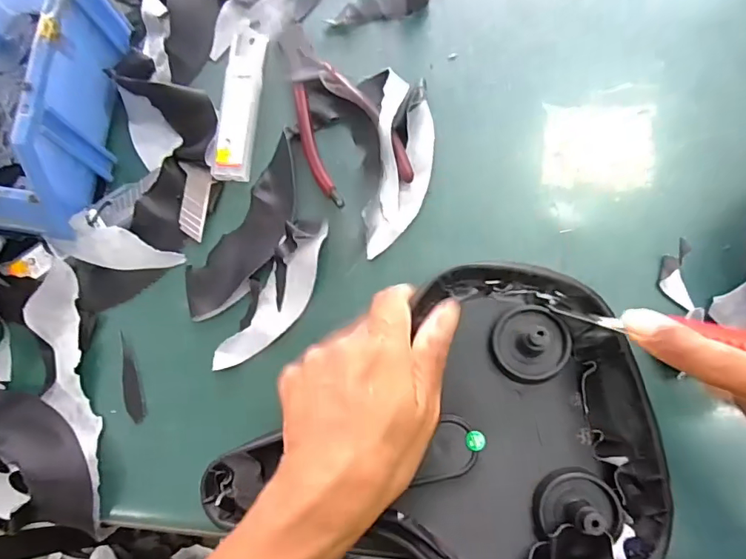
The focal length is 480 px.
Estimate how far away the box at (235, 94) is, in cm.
33.9
